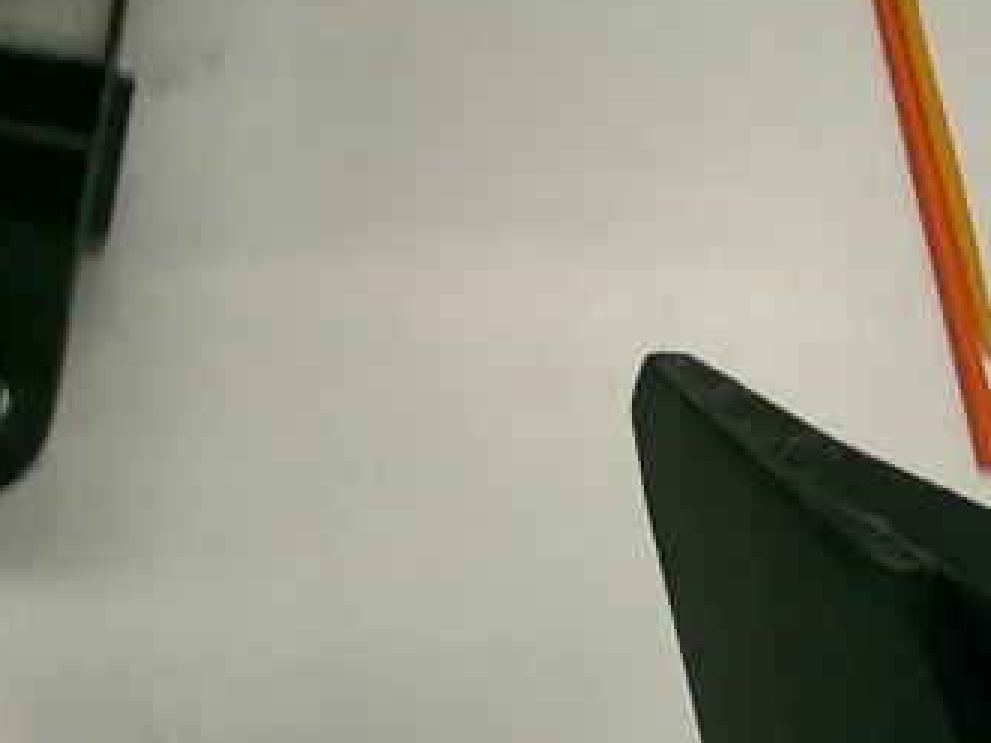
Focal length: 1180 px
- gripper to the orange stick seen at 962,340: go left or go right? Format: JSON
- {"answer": "right"}
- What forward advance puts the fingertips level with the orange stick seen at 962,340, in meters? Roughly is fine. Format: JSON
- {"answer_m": 0.13}
